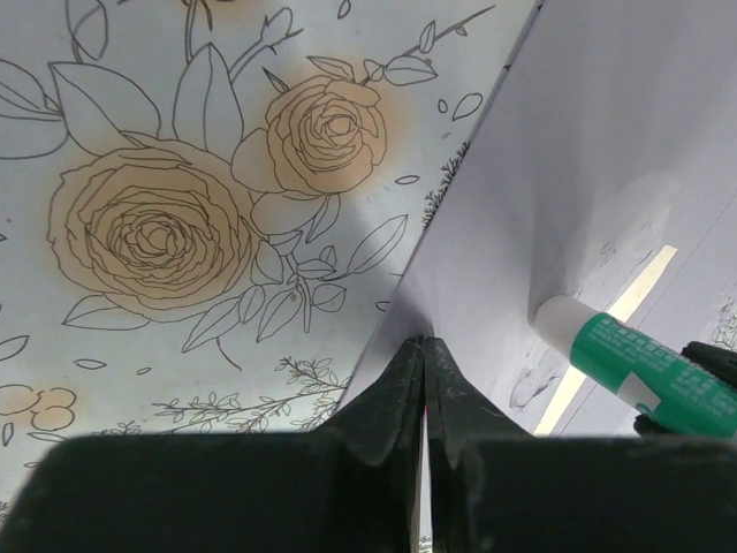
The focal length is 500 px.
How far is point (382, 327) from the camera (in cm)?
14.2
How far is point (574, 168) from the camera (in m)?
0.139
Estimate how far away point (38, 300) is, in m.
0.100
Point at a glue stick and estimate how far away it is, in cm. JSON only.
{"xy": [671, 391], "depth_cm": 12.5}
